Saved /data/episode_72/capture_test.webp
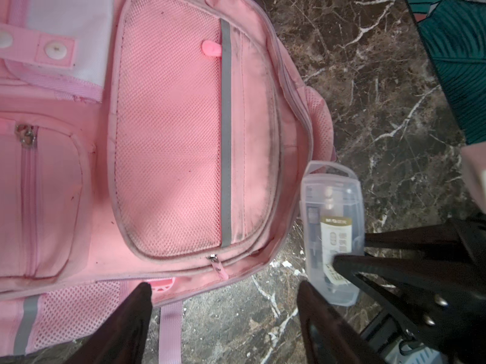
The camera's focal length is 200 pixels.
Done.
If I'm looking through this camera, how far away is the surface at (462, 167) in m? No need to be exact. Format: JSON {"estimate_m": 0.44}
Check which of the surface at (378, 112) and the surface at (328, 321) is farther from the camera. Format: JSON {"estimate": "surface at (378, 112)"}
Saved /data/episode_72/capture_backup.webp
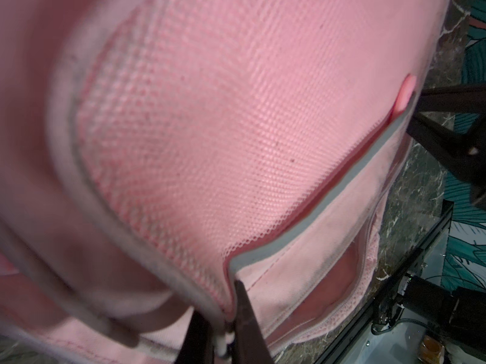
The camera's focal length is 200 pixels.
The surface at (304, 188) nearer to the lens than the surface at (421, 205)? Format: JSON {"estimate": true}
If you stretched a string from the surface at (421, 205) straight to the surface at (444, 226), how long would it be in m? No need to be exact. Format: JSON {"estimate_m": 0.23}
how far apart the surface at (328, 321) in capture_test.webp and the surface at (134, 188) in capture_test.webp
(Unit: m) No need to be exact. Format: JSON {"estimate_m": 0.14}
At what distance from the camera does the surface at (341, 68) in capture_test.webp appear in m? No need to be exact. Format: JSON {"estimate_m": 0.35}
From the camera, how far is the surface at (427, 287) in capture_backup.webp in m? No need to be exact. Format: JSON {"estimate_m": 0.42}
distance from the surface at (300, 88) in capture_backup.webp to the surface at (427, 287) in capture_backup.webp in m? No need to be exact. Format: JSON {"estimate_m": 0.52}
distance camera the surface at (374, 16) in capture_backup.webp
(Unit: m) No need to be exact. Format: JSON {"estimate_m": 0.08}
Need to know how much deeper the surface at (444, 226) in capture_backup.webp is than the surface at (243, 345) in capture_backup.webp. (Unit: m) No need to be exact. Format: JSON {"estimate_m": 0.54}
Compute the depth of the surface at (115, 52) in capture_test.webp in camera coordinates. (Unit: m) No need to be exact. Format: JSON {"estimate_m": 0.15}
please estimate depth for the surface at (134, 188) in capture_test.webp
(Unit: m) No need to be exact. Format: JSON {"estimate_m": 0.15}
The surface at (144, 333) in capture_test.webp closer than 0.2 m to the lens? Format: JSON {"estimate": true}
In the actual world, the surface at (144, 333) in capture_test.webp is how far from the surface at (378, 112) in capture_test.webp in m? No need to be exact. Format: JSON {"estimate_m": 0.43}
